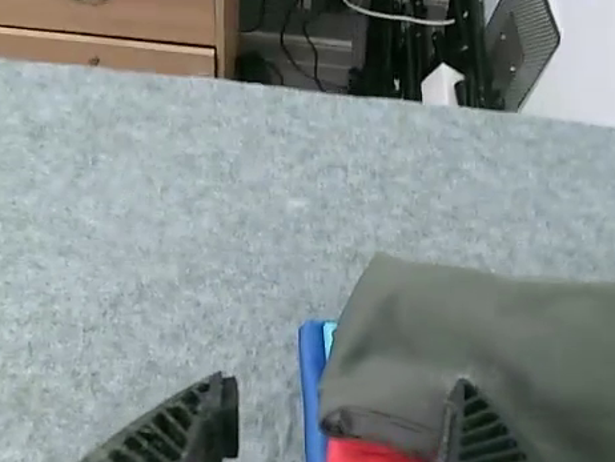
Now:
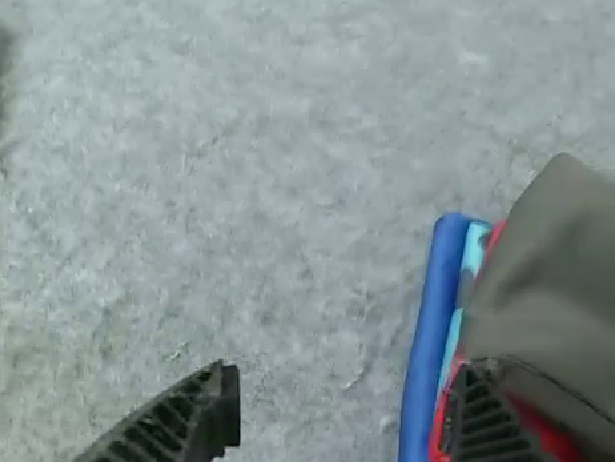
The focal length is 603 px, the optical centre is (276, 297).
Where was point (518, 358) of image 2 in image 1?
[359, 407]
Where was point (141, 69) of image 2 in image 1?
[36, 276]
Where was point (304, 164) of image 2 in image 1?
[183, 314]
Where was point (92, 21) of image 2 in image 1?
out of view
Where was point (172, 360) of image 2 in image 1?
out of view
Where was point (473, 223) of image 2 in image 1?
[326, 322]
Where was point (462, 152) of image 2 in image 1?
[306, 274]
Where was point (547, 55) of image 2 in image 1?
[351, 191]
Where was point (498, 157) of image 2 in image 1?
[335, 271]
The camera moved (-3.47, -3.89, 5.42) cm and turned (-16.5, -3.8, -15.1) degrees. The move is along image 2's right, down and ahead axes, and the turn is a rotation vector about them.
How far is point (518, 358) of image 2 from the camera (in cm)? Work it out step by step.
Match in image 1: (359, 407)
Lens distortion: small
Without the rotation = (359, 407) rotated by (16.5, 3.8, 15.1) degrees = (390, 257)
Disparity in x = 390 - 518 = -128 px
Pixels from centre = 390 - 276 = 114 px
Depth = (focal length * move right - pixels from centre * move ahead) / disparity = (603 * (-3.47) - 114 * 5.42) / (-128) = (-2092.41 - 617.88) / (-128) = -2710.29 / (-128) = 21.2 cm
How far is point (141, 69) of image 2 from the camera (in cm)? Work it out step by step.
Match in image 1: (36, 276)
Lens distortion: small
Without the rotation = (36, 276) rotated by (16.5, 3.8, 15.1) degrees = (104, 39)
Disparity in x = 104 - 141 = -37 px
Pixels from centre = 104 - 276 = -172 px
Depth = (focal length * move right - pixels from centre * move ahead) / disparity = (603 * (-3.47) - (-172) * 5.42) / (-37) = (-2092.41 - (-932.24)) / (-37) = -1160.17 / (-37) = 31.4 cm
